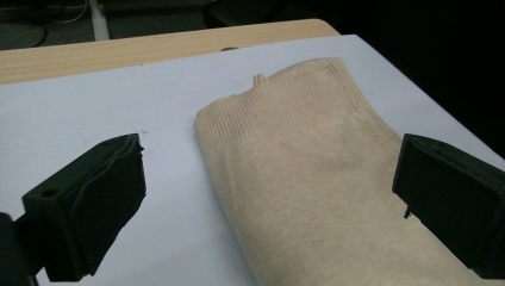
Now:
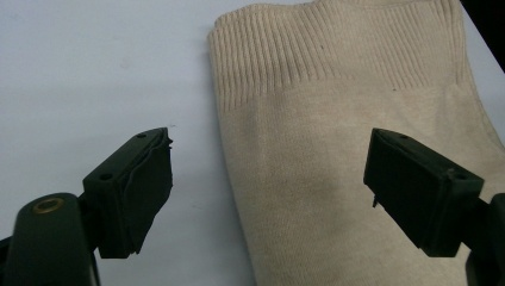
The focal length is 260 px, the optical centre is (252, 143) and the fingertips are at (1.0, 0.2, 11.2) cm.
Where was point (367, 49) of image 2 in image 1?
[286, 108]
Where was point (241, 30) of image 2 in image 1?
[210, 117]
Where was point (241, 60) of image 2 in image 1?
[213, 134]
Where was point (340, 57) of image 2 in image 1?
[267, 119]
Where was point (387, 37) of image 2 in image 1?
[299, 98]
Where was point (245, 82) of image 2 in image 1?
[218, 146]
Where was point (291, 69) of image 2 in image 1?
[239, 132]
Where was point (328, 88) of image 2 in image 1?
[261, 138]
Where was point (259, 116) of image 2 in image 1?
[227, 162]
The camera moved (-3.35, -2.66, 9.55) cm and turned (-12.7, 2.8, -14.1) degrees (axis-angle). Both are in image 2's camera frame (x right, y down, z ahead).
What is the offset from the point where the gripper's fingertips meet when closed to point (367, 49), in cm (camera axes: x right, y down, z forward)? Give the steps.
Match in image 1: (286, 108)
Lens distortion: small
Without the rotation = (286, 108) rotated by (12.7, -2.8, 14.1) degrees = (290, 56)
Parallax in x = 290 - 367 = -77 px
Pixels from centre = 290 - 252 = 38 px
Depth = (focal length * move right - pixels from centre * move ahead) / parallax = (260 * (-3.35) - 38 * 9.55) / (-77) = (-871 - 362.9) / (-77) = -1233.9 / (-77) = 16.0 cm
Right of the camera = (x - centre x) * depth / focal length = (367 - 252) * 16.0 / 260 = 7.1 cm
Down from the camera = (y - centre y) * depth / focal length = (49 - 143) * 16.0 / 260 = -5.8 cm
From the fingertips = (right, down, depth) - fingertips = (7.1, -5.8, 16.0) - (1.0, 0.2, 11.2) = (6.1, -6.0, 4.8) cm
Is that point where the fingertips would close? no
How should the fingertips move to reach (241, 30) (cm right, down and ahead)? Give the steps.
Match in image 1: (210, 117)
Lens distortion: small
Without the rotation = (210, 117) rotated by (12.7, -2.8, 14.1) degrees = (210, 45)
Parallax in x = 210 - 241 = -31 px
Pixels from centre = 210 - 252 = -42 px
Depth = (focal length * move right - pixels from centre * move ahead) / parallax = (260 * (-3.35) - (-42) * 9.55) / (-31) = (-871 - (-401.1)) / (-31) = -469.9 / (-31) = 15.2 cm
Right of the camera = (x - centre x) * depth / focal length = (241 - 252) * 15.2 / 260 = -0.6 cm
Down from the camera = (y - centre y) * depth / focal length = (30 - 143) * 15.2 / 260 = -6.6 cm
From the fingertips = (right, down, depth) - fingertips = (-0.6, -6.6, 15.2) - (1.0, 0.2, 11.2) = (-1.6, -6.8, 4.0) cm
Is that point where the fingertips would close? no
